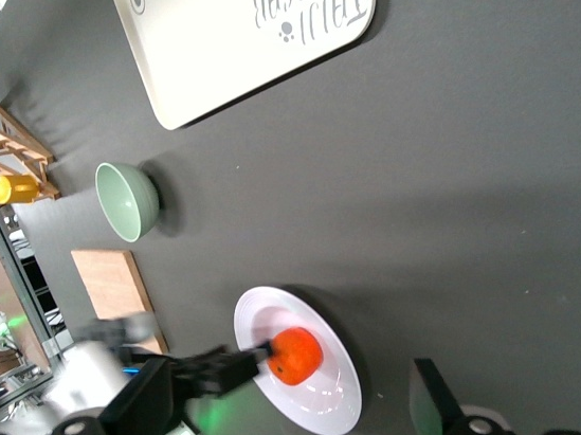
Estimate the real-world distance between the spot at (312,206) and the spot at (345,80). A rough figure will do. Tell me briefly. That's roughly 6 in.
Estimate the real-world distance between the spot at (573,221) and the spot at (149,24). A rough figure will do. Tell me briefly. That's roughly 21 in.
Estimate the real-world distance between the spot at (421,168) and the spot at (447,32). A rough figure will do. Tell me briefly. That's roughly 4 in.
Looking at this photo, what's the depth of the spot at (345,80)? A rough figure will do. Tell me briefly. Close to 15 in.
